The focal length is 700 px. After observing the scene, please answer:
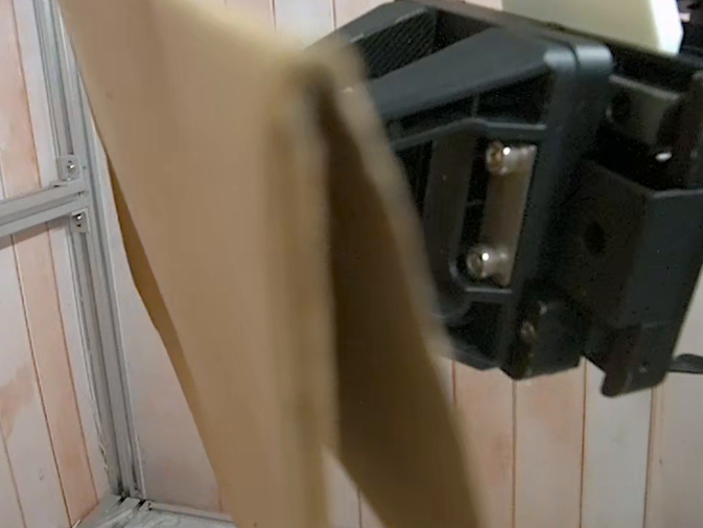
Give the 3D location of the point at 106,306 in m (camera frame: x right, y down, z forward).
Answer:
(-0.309, 0.050, 0.861)

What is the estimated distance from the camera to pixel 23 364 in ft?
2.542

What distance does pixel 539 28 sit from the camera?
0.139 meters

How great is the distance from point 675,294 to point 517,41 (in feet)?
0.179

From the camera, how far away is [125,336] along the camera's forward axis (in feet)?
2.872

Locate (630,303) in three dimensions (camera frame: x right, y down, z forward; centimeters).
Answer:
(5.2, 0.7, 13.5)

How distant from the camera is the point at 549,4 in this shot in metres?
0.158

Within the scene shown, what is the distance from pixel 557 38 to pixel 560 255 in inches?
1.53

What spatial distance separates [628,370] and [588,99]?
0.051 meters

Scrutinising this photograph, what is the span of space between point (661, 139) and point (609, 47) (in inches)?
0.83

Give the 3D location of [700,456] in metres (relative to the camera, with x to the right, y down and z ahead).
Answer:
(0.354, 0.184, 0.740)

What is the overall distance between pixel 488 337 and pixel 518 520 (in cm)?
72.9

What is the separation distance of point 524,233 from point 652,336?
1.33 inches

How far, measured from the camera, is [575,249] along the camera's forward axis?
13.9 centimetres

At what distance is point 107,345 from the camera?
0.871 meters

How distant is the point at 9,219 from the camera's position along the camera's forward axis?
726 mm

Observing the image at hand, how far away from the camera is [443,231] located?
5.40 inches

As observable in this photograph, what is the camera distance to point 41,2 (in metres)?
0.766
